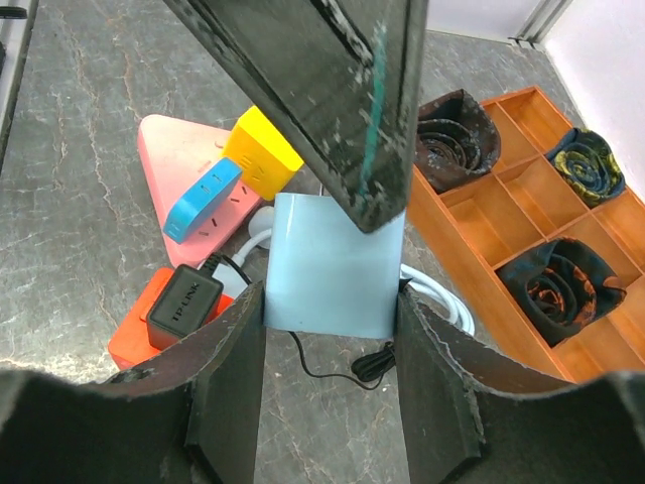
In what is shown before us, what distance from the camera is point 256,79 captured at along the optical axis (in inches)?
3.59

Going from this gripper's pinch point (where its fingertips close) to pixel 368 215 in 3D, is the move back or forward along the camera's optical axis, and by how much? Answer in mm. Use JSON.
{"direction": "back", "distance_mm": 49}

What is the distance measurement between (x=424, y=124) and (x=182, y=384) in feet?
1.357

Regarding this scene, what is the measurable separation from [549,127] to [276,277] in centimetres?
54.0

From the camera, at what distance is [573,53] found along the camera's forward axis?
0.674 meters

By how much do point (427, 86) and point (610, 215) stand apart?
10.93 inches

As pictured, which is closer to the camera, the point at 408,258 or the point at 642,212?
the point at 408,258

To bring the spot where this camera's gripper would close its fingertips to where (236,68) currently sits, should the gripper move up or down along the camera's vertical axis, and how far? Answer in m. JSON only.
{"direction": "up", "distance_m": 0.053}

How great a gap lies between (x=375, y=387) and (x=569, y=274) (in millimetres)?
214

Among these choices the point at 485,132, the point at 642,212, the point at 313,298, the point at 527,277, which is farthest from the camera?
the point at 642,212

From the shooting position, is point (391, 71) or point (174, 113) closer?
point (391, 71)

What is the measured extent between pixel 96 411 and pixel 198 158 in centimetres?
34.6

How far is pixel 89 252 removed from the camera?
35.3 cm

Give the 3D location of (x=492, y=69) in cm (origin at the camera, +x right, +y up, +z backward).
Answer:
(24.9, 25.3, -62.8)

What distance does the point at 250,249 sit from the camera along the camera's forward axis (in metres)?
0.369

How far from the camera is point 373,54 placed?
0.090m

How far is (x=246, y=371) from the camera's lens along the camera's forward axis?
0.343 ft

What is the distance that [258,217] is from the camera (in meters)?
0.374

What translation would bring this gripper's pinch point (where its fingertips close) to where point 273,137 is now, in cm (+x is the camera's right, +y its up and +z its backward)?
(-4.1, 9.8, -19.0)

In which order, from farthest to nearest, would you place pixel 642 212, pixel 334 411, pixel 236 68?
pixel 642 212 > pixel 334 411 > pixel 236 68

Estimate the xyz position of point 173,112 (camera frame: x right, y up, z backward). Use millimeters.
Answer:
(-149, 130, -442)

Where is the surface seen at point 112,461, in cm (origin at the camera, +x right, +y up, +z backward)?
(-2.4, -2.5, -5.0)

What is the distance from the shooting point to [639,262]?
504 mm

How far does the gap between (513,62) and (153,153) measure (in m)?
0.560

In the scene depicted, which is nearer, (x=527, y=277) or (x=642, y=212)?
(x=527, y=277)

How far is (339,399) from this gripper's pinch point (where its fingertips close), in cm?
22.5

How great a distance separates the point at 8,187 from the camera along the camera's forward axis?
0.361m
